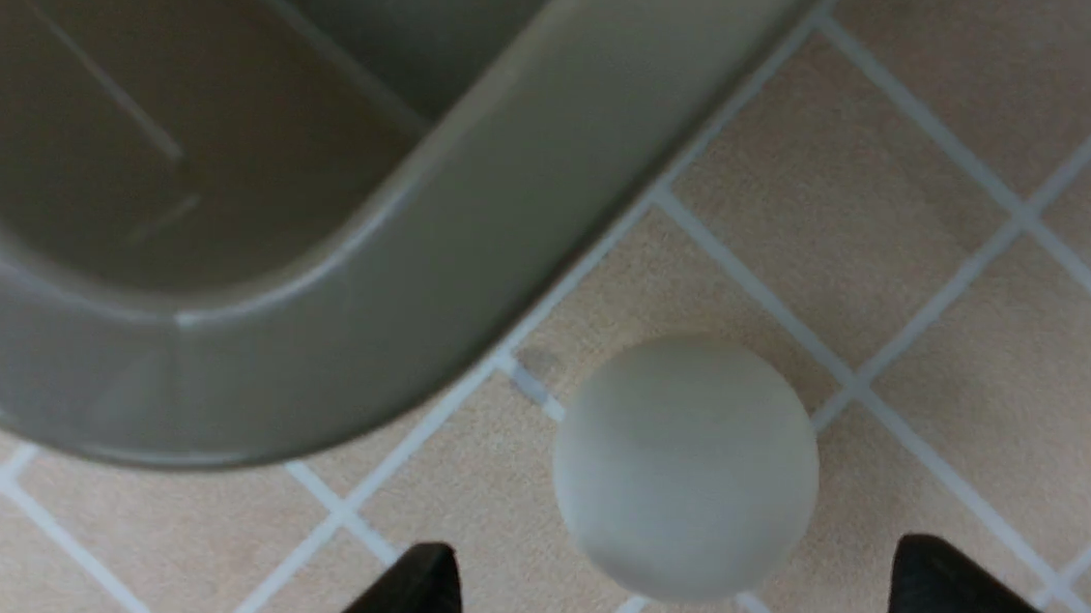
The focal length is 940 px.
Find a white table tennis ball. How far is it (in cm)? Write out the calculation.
Pixel: (687, 451)
Endpoints: (554, 468), (817, 468)
Size in the image = 817 − 554 = 263 px
Physical size ≈ 3.7 cm
Depth = focal length × physical size / size in the image = 940 × 3.7 / 263 = 13.2 cm
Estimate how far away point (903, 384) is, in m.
0.15
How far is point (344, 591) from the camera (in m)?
0.17
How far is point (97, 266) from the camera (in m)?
0.07
